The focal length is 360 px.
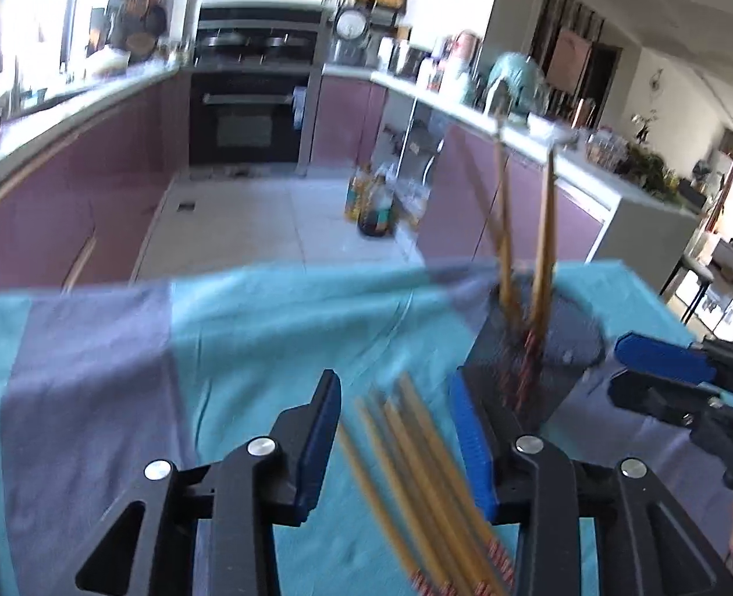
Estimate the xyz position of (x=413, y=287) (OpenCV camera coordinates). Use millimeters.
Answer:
(47, -11, 362)

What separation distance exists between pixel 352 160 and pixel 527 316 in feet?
7.968

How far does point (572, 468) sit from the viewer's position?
0.206 ft

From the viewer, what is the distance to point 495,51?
4.785 feet

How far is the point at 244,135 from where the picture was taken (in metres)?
2.081

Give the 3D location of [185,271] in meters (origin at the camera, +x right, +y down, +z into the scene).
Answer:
(-0.815, -0.112, 1.459)

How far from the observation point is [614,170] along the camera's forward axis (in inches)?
33.54

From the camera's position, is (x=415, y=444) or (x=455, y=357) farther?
(x=455, y=357)

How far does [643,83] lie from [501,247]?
17.129 feet

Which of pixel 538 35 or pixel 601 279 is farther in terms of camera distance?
pixel 538 35

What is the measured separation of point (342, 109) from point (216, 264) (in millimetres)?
1355

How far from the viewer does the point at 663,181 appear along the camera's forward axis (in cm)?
79.1

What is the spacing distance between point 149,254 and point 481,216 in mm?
1493

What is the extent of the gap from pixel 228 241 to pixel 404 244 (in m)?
0.896

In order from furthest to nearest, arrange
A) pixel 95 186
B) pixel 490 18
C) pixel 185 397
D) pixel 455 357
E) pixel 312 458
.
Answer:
pixel 490 18 → pixel 95 186 → pixel 455 357 → pixel 185 397 → pixel 312 458

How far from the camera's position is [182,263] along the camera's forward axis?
4.913 ft

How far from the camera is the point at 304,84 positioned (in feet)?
6.424

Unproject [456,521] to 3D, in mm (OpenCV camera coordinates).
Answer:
(53, 140, 187)

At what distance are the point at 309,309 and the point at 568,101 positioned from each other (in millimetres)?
4092

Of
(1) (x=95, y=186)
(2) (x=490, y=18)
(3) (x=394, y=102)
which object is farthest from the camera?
(3) (x=394, y=102)

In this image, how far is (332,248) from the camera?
1.785 meters

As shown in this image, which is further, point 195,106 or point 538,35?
point 538,35

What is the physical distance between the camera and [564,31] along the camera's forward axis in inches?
95.78
